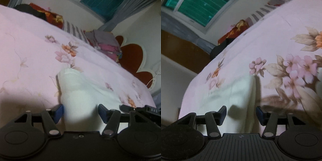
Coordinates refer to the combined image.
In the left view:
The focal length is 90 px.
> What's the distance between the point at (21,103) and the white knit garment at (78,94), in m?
0.094 metres
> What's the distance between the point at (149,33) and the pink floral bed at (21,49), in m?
1.946 metres
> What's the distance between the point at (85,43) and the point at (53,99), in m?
0.353 metres
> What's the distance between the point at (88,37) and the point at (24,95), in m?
1.548 metres
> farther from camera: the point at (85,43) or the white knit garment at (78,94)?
the point at (85,43)
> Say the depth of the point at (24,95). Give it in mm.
120 millimetres
